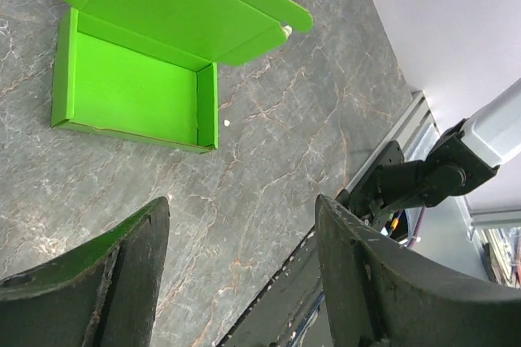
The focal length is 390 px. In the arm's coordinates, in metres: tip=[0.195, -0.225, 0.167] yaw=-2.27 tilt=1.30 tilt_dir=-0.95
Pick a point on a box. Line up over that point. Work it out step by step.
Box: at (163, 10)
Going straight down, the gripper lands at: (82, 241)
Error right in the picture ≈ 0.010 m
Error up in the picture ≈ 0.151 m
Picture right, in the arm's axes = (cos(yaw), sin(yaw)) = (cos(-2.27), sin(-2.27)) = (-0.644, -0.765)
Picture up, in the arm's axes = (-sin(yaw), cos(yaw)) = (0.765, -0.644)
Move = error right × picture right + error up × picture up = 0.010 × (-0.644, -0.765) + 0.151 × (0.765, -0.644) = (0.109, -0.105) m
New position = tip + move = (0.195, -0.225) + (0.109, -0.105) = (0.304, -0.330) m
Distance to move = √(0.109² + (-0.105)²) = 0.151 m
Lined up already (within 0.02 m)? 0.151 ≥ 0.02, so no
